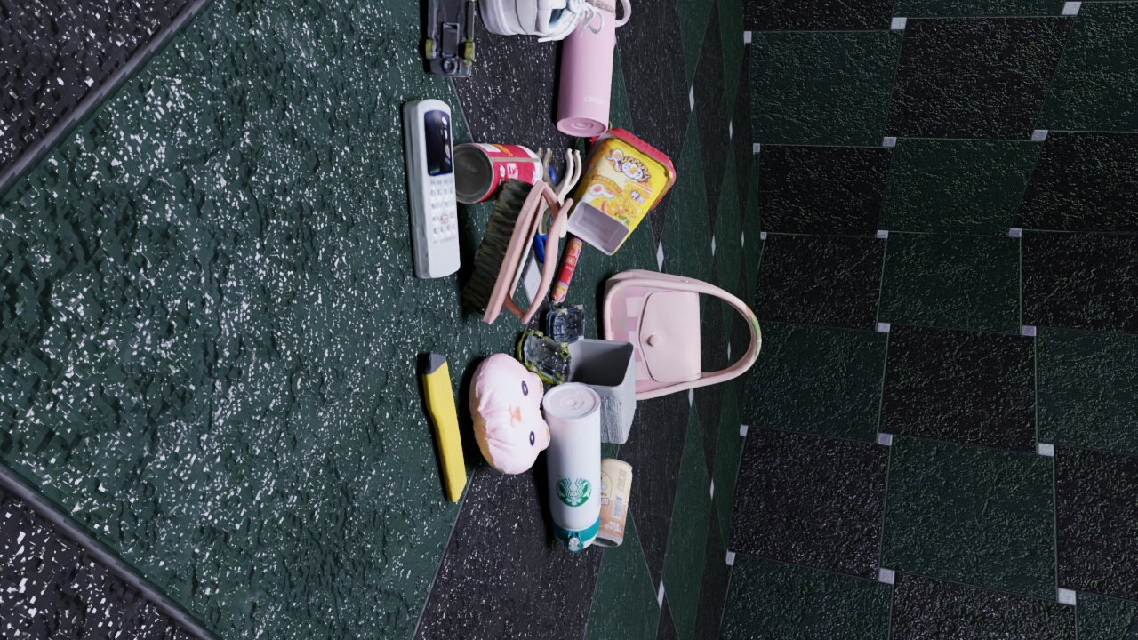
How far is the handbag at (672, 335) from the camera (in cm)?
122.3
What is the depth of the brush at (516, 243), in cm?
76.1
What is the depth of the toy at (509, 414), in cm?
84.0
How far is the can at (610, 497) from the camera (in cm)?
118.3
